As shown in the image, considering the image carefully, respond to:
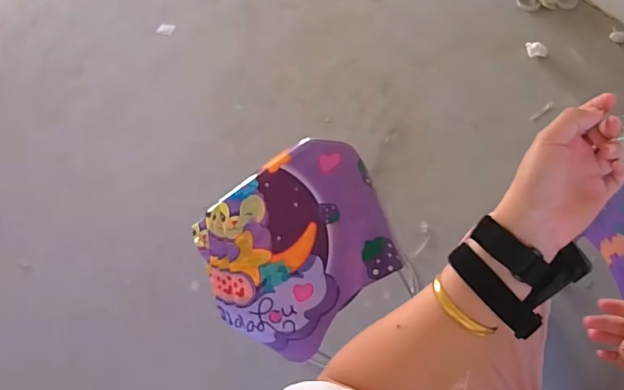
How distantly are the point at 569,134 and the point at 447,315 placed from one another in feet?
0.55

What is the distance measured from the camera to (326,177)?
2.759 feet

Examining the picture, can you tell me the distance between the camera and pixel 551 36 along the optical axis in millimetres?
1324

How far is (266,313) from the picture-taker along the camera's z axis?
0.77 m

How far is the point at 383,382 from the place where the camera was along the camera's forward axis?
0.38m

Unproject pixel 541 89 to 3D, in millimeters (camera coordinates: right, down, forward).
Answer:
(662, -295, 1296)

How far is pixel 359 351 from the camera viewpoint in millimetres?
382

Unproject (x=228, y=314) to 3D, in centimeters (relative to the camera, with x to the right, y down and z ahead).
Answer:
(-13.8, 19.7, 79.2)

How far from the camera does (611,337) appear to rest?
44.8 centimetres

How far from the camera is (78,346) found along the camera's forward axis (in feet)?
4.50

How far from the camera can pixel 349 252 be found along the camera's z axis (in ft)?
2.54

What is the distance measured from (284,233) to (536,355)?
44.8 cm

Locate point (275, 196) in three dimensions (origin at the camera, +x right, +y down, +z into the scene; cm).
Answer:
(-6.2, 0.4, 85.7)

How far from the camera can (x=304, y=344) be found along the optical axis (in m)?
0.77
